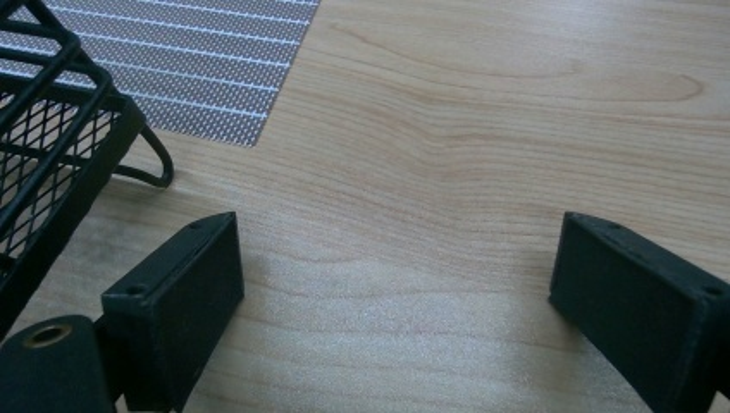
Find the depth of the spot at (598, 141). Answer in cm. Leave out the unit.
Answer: 12.5
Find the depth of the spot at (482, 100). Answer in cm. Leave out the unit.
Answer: 13.3
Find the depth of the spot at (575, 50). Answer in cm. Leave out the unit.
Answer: 14.5
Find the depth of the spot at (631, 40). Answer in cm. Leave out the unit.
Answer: 14.8
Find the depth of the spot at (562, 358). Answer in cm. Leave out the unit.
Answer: 9.3
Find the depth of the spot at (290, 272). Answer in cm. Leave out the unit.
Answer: 10.4
